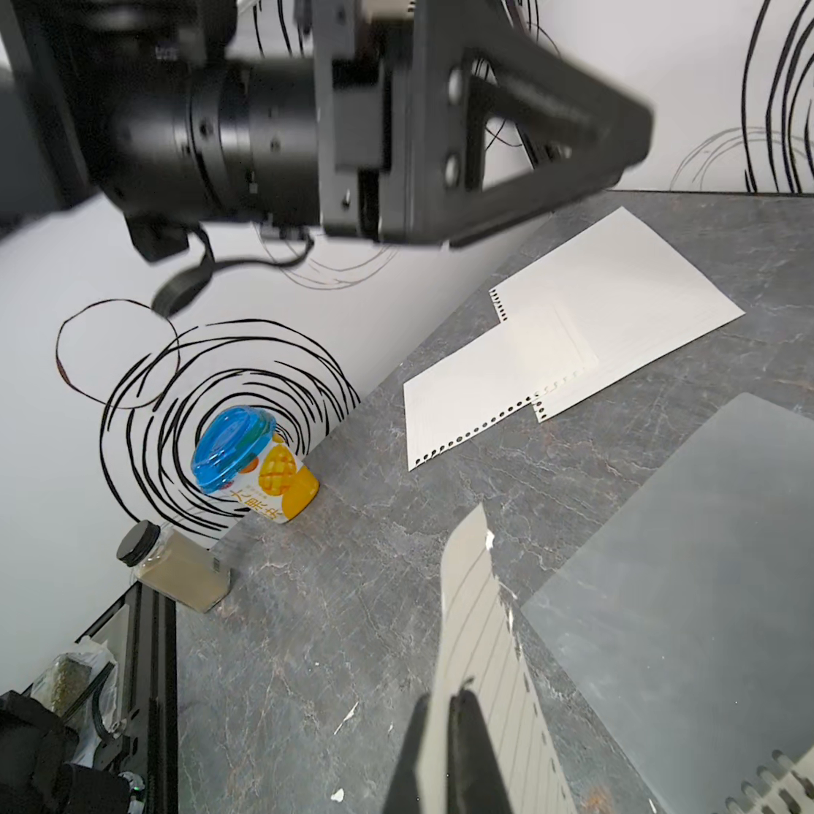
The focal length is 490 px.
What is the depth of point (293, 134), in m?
0.165
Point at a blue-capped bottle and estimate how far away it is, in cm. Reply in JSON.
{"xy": [248, 470], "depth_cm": 48.9}
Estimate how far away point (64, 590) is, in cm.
61.3
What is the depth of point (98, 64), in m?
0.171
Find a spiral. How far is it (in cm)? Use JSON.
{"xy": [258, 363], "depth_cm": 62.3}
